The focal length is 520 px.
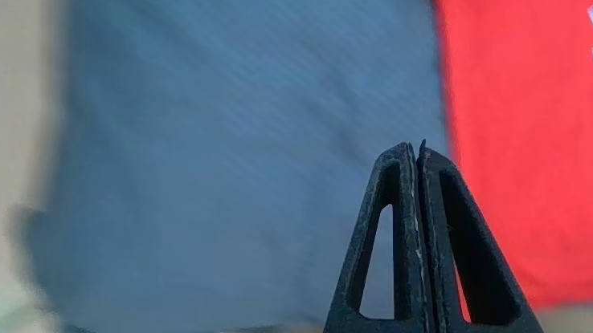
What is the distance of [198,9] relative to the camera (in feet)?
1.24

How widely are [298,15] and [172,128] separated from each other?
12.0 centimetres

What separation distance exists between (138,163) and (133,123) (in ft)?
0.09

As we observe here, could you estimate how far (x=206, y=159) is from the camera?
0.37 meters

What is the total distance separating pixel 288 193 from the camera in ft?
1.25

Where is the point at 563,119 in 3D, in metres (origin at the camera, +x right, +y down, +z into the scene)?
(0.216, -0.039, 0.401)

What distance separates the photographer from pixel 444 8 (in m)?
0.40

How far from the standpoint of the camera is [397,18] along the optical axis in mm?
396

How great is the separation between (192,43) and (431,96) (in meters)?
0.18

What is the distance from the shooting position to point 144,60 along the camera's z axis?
1.237 feet

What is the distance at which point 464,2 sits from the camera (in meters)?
0.40

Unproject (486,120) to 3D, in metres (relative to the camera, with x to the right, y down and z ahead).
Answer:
(0.147, -0.036, 0.393)

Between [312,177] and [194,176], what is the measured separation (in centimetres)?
8.2

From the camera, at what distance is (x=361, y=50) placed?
1.279ft

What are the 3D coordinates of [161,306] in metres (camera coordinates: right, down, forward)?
(-0.096, 0.101, 0.392)

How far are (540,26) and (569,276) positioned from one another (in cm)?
20.7

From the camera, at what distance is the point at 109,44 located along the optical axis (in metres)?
0.38

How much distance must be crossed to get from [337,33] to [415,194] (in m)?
0.30
